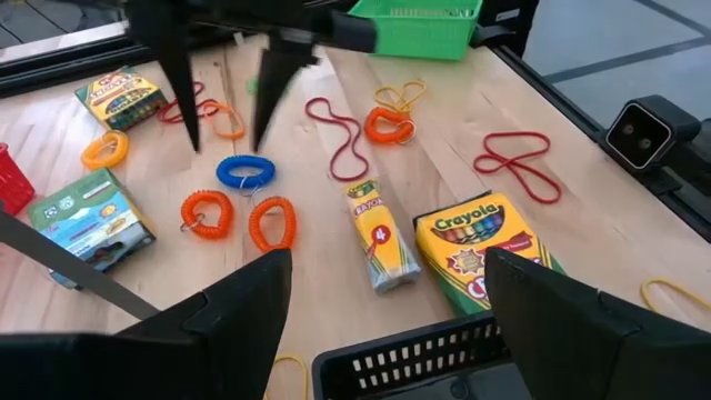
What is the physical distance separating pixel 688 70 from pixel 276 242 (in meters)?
2.267

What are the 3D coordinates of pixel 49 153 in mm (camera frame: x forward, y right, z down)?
(418, -363, -58)

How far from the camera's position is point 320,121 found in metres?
0.399

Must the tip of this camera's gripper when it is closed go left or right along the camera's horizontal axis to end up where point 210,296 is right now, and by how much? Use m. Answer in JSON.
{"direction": "left", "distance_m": 0.040}

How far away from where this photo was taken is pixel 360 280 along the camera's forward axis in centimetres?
27.5

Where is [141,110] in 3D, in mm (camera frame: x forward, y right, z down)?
(428, -260, -111)

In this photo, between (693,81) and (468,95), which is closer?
(468,95)

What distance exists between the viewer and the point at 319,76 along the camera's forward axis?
456 millimetres

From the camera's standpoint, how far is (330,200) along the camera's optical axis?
12.88 inches

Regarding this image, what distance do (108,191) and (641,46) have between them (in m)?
2.454

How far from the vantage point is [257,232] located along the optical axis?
303 mm

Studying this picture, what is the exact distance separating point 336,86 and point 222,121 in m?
0.141

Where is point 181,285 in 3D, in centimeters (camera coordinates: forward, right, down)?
(28.9, -14.3, 6.6)

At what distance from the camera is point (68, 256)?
19.2 cm

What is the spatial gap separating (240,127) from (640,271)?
1.282ft

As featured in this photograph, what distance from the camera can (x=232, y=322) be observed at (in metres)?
0.067

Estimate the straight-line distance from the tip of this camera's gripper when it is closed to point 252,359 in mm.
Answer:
48

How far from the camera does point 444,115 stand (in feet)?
1.257

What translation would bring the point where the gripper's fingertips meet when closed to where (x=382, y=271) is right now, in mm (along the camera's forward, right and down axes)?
(147, 7, 30)

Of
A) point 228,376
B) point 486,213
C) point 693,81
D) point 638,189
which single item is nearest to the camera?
point 228,376

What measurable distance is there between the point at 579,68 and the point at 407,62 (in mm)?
1798

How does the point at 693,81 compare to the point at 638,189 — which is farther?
the point at 693,81

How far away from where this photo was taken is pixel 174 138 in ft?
1.342

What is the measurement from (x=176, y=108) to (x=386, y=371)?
40.0 centimetres

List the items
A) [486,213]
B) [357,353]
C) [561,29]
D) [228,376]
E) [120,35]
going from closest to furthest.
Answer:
[228,376] → [357,353] → [486,213] → [120,35] → [561,29]

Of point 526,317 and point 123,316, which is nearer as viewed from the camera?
point 526,317

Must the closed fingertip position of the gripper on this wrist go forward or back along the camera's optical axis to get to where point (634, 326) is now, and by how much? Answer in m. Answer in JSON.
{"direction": "back", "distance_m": 0.049}
